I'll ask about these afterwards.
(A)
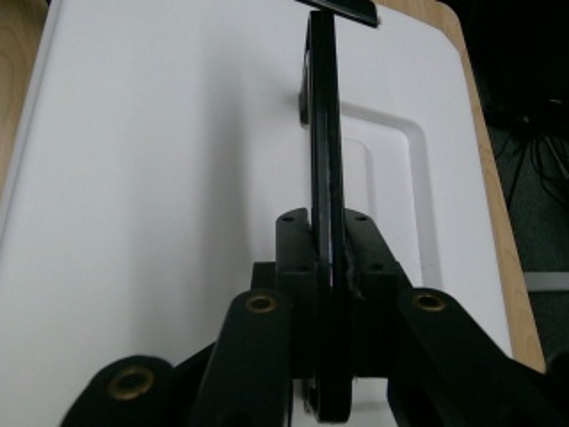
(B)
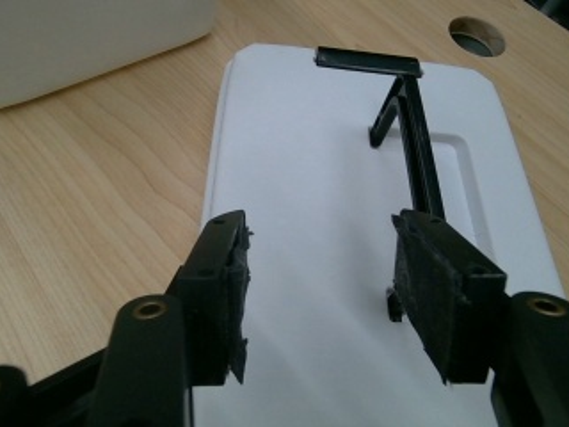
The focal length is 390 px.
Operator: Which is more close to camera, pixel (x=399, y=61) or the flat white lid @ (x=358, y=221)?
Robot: the flat white lid @ (x=358, y=221)
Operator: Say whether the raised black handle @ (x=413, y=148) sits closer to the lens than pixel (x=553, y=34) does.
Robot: yes
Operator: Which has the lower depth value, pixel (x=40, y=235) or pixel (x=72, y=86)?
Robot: pixel (x=40, y=235)
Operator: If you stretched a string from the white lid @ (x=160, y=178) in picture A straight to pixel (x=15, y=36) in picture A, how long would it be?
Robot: 21.3 centimeters
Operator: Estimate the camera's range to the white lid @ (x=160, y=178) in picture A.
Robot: 16.5 centimeters
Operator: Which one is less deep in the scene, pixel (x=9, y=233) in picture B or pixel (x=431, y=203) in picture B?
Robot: pixel (x=431, y=203) in picture B
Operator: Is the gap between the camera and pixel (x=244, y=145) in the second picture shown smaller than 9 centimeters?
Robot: no
